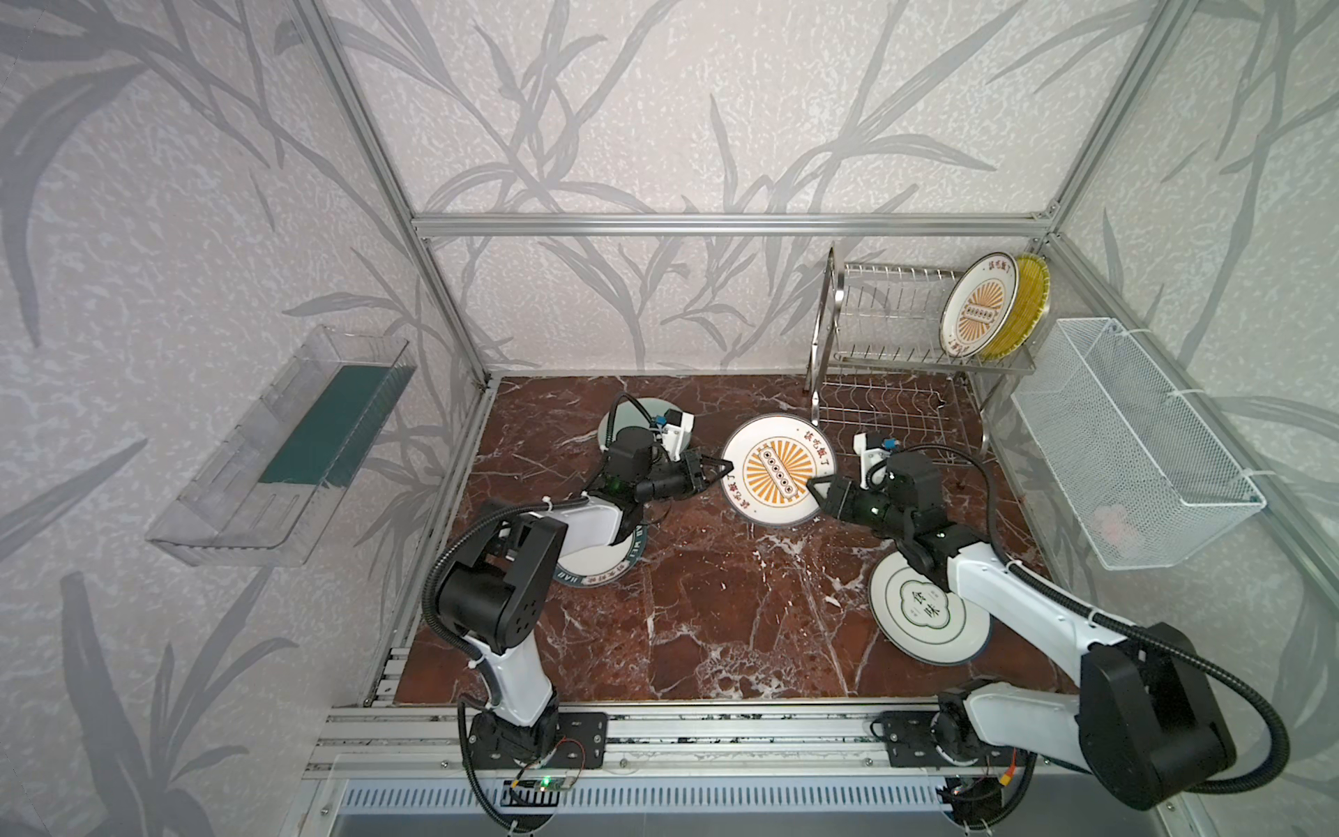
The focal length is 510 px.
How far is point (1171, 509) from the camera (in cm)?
61.0
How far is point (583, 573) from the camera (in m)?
0.91
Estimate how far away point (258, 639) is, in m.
0.66
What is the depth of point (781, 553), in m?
0.95
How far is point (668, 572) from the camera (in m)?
0.93
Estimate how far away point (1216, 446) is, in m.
0.65
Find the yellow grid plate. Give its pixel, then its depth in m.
(1034, 282), 0.807 m
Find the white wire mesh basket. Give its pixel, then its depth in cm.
(1167, 497), 61.2 cm
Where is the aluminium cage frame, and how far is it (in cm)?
(422, 226), 96.1 cm
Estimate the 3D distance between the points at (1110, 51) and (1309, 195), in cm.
36.8
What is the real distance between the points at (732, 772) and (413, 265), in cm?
104.4
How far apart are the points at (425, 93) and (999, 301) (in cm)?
97.1
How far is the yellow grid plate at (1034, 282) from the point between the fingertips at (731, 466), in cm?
56.3
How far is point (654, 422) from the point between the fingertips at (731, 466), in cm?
15.4
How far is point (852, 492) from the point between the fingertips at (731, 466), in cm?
21.4
